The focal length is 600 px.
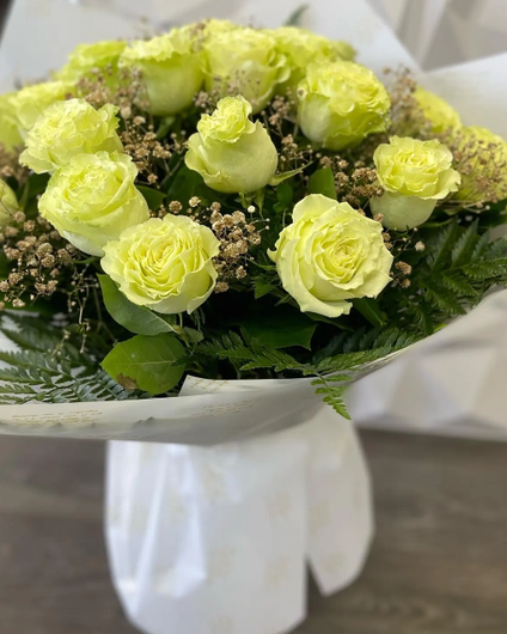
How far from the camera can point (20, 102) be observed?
0.47 m

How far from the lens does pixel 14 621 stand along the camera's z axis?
74 cm

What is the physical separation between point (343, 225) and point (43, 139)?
21cm

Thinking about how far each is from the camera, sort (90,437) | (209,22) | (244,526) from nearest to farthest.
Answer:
(90,437) < (209,22) < (244,526)

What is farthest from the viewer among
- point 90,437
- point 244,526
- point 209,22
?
point 244,526

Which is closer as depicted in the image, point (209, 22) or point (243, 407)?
point (243, 407)

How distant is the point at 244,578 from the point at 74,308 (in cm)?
37

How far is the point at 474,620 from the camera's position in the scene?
2.49 ft

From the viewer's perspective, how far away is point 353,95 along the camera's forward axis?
42cm

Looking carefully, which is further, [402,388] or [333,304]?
[402,388]

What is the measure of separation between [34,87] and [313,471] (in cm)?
49

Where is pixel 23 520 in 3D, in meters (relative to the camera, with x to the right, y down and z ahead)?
(-0.32, 0.29, 0.85)

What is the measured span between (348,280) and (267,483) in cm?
34

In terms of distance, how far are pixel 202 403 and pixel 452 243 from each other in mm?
221

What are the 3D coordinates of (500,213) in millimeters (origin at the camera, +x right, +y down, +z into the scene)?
(198, -83, 492)

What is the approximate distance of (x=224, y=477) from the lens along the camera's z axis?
623 millimetres

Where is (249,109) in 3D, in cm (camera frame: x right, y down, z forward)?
(0, -14, 39)

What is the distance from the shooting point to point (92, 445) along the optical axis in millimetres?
961

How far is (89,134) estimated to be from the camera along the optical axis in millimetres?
396

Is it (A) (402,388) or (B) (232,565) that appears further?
(A) (402,388)

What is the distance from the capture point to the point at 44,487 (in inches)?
35.2

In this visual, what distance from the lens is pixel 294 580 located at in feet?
2.28

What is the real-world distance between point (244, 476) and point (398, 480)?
16.0 inches
